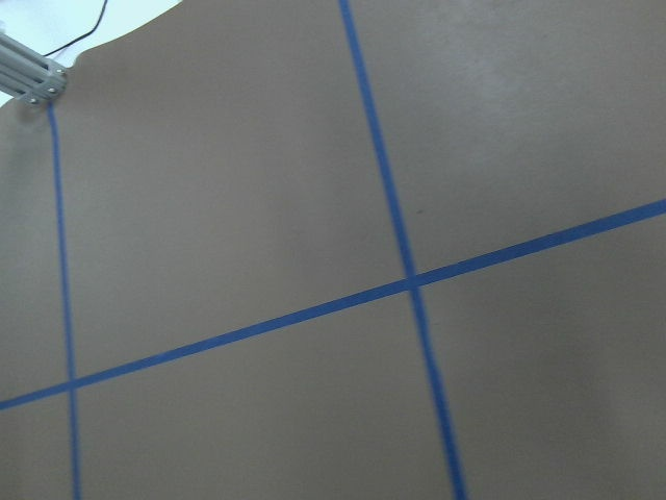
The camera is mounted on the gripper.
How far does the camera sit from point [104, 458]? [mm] 499 mm
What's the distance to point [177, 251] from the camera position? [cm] 50.6 cm
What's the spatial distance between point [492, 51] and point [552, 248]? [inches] 7.0 in
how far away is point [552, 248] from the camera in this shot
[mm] 369 mm
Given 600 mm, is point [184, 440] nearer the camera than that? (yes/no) yes
